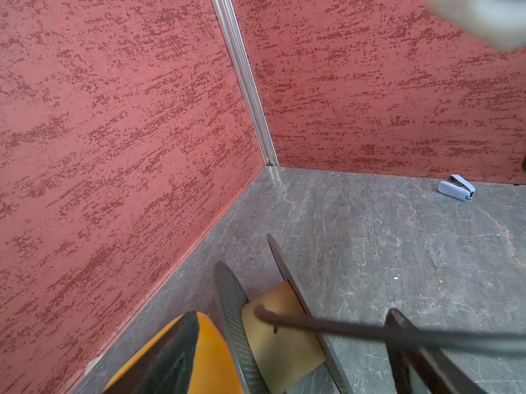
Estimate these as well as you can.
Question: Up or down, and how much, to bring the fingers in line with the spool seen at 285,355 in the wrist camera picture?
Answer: 14.0 cm down

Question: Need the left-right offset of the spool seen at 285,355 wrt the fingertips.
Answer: 0.4 cm to the left

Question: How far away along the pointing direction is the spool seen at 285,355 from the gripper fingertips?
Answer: 6.7 cm

